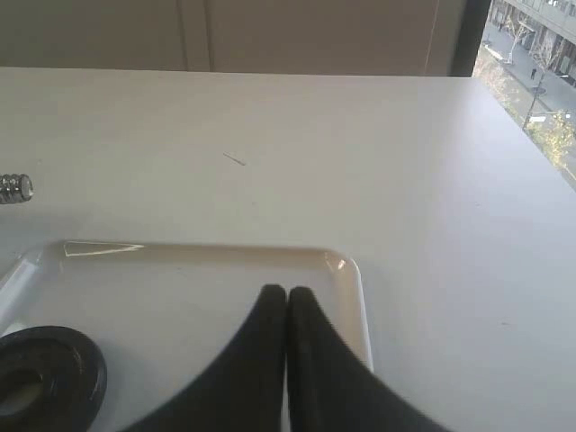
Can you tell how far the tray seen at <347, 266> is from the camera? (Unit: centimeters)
~33.9 cm

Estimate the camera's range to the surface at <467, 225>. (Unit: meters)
~0.382 m

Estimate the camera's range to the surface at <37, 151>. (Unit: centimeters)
~51.1 cm

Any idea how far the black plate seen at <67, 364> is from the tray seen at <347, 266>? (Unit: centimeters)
~19.6 cm

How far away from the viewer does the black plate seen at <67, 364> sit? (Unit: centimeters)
~26.6 cm

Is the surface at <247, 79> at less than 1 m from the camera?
yes

